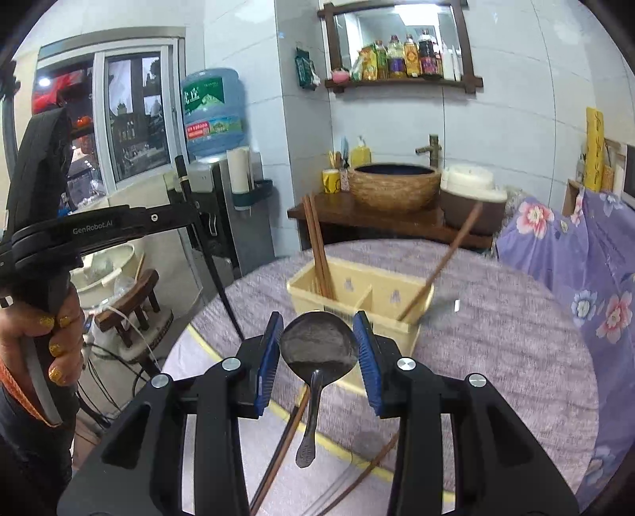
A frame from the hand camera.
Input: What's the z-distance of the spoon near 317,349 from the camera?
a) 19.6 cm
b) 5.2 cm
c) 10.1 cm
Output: c
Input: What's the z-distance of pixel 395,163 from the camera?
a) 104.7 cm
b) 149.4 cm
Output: a
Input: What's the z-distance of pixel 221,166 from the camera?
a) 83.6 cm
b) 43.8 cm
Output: a
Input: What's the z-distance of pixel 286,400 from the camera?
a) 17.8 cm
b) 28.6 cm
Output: b
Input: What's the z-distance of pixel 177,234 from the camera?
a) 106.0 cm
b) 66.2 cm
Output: a
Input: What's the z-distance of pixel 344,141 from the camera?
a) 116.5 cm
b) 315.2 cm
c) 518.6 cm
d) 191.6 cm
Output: a
